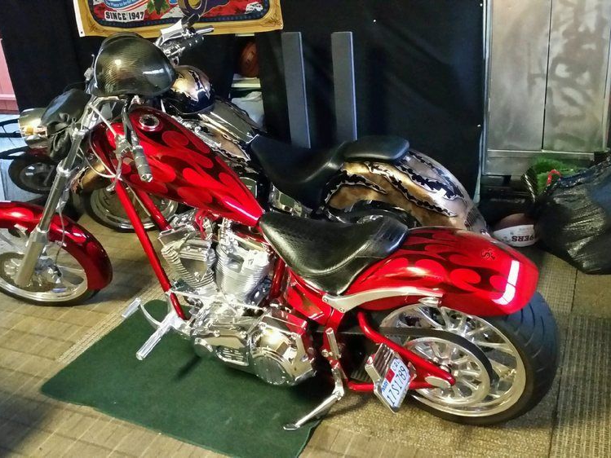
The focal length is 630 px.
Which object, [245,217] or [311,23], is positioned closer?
[245,217]

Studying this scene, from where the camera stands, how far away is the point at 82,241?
91.1 inches

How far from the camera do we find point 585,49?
8.71 feet

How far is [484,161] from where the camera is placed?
9.80 feet

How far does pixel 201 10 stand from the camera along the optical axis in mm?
2873

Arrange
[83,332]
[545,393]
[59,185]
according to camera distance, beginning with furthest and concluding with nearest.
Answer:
1. [83,332]
2. [59,185]
3. [545,393]

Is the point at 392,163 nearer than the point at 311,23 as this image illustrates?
Yes

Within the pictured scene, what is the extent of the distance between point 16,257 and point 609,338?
2.19 meters

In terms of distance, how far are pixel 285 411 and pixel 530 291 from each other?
81cm

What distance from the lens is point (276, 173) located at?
2.21 metres

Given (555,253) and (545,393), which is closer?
(545,393)

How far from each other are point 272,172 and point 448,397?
96 centimetres

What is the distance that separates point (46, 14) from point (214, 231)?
2.10 m

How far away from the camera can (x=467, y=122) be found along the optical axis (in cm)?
272

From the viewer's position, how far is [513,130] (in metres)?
2.91

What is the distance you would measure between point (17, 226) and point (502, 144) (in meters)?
2.12

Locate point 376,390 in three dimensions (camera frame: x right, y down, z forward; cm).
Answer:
(18, 40, 158)

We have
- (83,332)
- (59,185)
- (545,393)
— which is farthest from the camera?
(83,332)

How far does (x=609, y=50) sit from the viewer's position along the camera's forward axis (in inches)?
103

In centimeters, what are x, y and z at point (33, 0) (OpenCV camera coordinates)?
(-143, -120, 325)

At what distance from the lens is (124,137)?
167 centimetres

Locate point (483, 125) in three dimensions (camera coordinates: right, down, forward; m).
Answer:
(0.76, -0.44, 2.74)

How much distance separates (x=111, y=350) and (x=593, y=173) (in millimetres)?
1924
